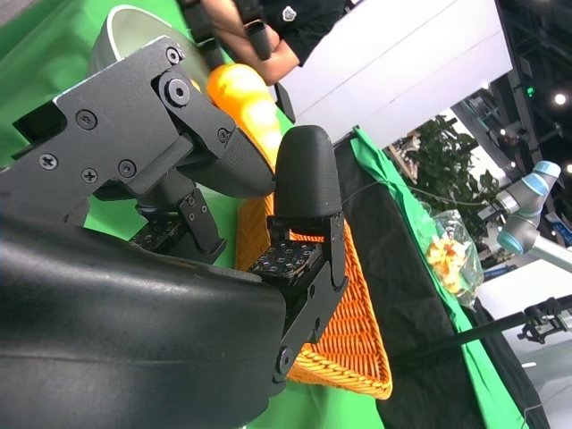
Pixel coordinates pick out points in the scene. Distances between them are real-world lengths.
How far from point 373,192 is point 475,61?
1981 millimetres

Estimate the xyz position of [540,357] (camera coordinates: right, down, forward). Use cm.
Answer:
(97.2, 56.0, 133.5)

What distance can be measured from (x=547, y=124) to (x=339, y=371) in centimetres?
635.2

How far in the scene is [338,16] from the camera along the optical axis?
3.380 feet

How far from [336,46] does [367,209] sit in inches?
61.71

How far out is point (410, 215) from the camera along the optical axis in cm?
105.6

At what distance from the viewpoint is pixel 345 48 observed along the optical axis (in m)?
2.26

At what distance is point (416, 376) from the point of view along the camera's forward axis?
0.80 meters

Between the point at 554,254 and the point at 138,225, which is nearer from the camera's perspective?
the point at 138,225

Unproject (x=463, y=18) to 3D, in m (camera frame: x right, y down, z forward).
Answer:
(1.127, -1.269, 2.232)

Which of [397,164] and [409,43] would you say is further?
[397,164]

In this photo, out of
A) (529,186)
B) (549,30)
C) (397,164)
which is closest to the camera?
(529,186)

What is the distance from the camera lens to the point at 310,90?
2440mm

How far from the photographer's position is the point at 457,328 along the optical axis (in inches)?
32.21

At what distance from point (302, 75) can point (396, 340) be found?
6.427 ft

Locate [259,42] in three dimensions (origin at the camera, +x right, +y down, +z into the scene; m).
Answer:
(-0.034, -0.194, 0.391)

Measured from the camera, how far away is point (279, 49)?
974 mm

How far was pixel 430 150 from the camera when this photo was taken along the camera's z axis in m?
4.51

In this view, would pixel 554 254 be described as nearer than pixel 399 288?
No

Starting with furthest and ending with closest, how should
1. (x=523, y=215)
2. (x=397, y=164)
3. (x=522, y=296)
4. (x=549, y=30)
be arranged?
(x=549, y=30), (x=397, y=164), (x=522, y=296), (x=523, y=215)

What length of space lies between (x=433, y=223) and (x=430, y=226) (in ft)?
0.04

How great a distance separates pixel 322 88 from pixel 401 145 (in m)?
1.18

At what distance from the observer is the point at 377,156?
1.21m
